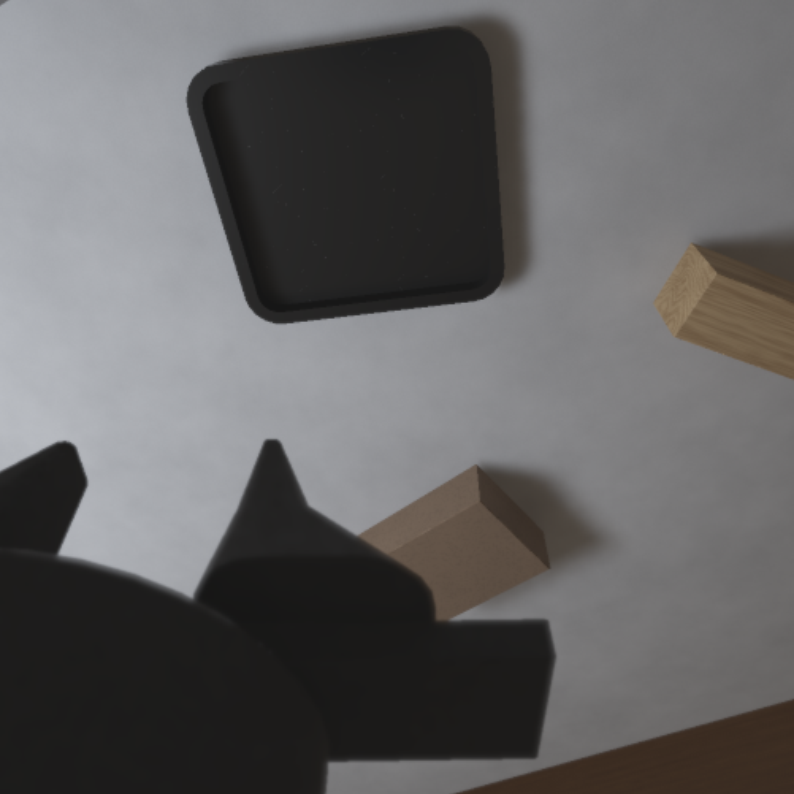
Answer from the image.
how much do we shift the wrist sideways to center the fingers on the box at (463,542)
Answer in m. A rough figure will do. right: 0.08
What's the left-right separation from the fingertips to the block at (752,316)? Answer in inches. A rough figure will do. right: 8
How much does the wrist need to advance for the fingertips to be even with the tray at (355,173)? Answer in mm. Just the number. 249
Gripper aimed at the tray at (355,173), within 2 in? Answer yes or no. Yes.
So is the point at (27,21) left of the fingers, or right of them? left
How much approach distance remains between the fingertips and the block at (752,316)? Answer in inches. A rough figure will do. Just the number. 8
